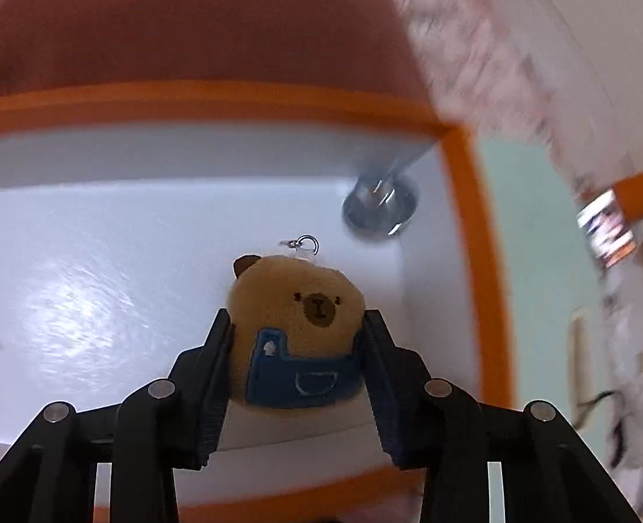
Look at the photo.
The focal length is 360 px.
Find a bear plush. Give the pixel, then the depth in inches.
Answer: (299, 329), 4 in
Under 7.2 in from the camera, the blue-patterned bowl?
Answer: Not in frame
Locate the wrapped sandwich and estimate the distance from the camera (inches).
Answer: Not in view
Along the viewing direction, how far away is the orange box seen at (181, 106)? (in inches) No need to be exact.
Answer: Approximately 4 in
